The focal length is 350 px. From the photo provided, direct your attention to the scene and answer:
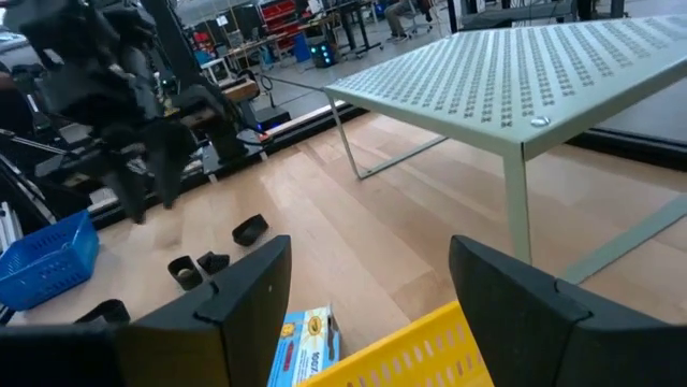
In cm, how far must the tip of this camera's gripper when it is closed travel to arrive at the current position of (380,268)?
22.6

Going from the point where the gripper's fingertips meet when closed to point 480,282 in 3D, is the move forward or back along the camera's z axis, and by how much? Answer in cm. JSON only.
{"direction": "back", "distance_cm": 2.3}

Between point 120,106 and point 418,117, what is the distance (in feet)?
0.87

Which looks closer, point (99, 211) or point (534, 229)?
point (534, 229)

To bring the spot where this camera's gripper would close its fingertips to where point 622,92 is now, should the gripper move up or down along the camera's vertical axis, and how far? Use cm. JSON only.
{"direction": "up", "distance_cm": 7.3}

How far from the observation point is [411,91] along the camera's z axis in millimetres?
313

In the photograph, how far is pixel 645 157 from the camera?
0.34 metres

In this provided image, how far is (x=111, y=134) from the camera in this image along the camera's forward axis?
0.32 metres

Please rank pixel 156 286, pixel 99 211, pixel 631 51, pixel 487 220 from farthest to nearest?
pixel 99 211 > pixel 156 286 > pixel 487 220 > pixel 631 51

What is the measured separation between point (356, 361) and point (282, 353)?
0.236 feet

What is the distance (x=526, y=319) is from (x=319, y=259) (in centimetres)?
30.6

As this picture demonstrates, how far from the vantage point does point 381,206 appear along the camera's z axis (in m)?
0.42

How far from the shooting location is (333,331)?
251mm

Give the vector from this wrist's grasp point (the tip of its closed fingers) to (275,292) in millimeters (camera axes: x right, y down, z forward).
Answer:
(-27, 7, -22)

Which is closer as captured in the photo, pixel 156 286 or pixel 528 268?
pixel 528 268

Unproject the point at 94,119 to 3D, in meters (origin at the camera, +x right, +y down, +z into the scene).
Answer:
(-0.222, -0.064, 0.309)

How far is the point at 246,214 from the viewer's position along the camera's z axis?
51.5 centimetres

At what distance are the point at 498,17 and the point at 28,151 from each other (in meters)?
3.57

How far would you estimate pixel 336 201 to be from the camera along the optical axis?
0.46 meters

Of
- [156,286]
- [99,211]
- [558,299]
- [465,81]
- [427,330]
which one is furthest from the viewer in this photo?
[99,211]

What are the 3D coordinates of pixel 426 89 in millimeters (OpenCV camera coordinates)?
(74, -88, 303)

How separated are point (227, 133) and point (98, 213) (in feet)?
0.92

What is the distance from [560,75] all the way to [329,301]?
0.821ft

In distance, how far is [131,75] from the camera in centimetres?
30.9

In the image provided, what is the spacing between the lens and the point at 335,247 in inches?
14.81

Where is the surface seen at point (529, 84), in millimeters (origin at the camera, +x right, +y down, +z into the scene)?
(130, -74, 240)

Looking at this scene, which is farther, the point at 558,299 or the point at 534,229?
the point at 534,229
